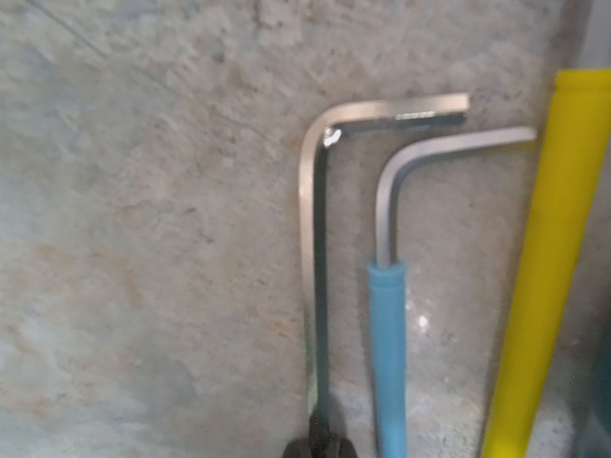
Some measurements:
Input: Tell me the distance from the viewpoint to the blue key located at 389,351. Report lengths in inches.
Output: Estimated at 3.1 inches.
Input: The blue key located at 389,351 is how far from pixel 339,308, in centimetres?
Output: My estimate is 1.3 centimetres.
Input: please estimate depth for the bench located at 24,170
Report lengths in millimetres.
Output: Depth: 67 millimetres.
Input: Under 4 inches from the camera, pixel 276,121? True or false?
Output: True
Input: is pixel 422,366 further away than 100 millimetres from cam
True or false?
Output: False
